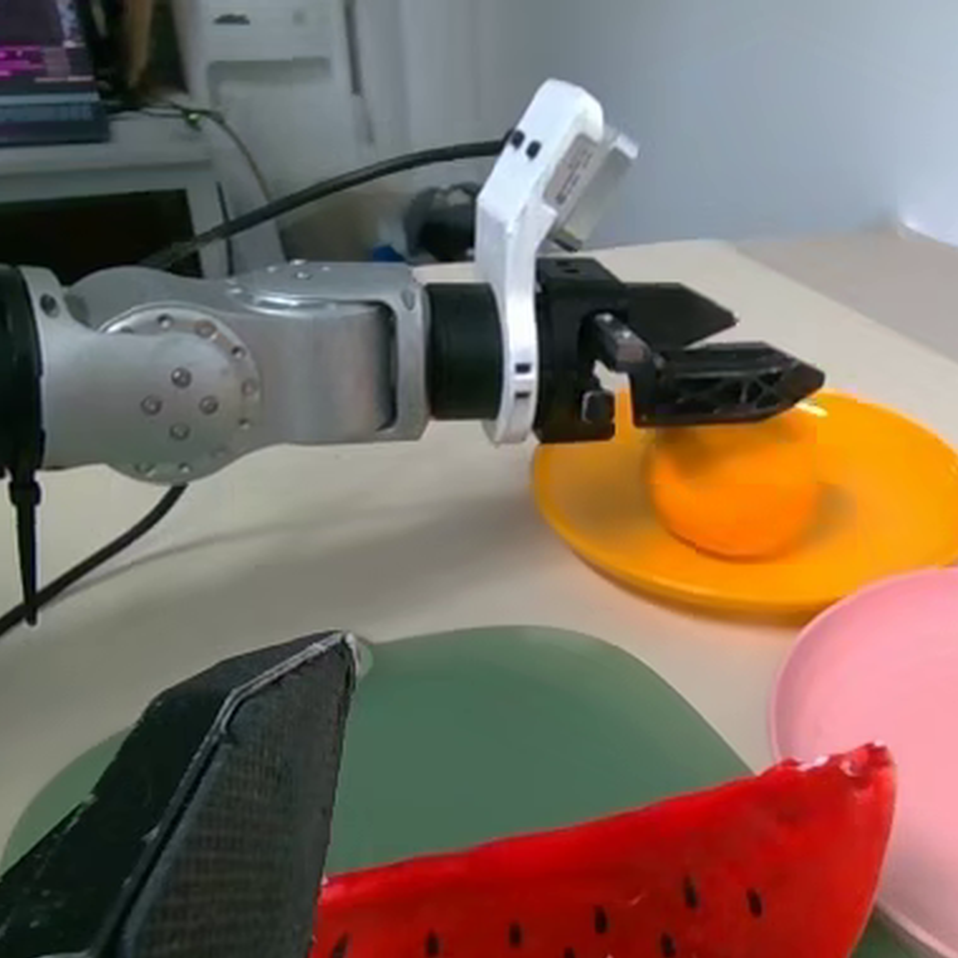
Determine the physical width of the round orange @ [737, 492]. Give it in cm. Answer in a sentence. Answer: I'd estimate 7.0 centimeters.
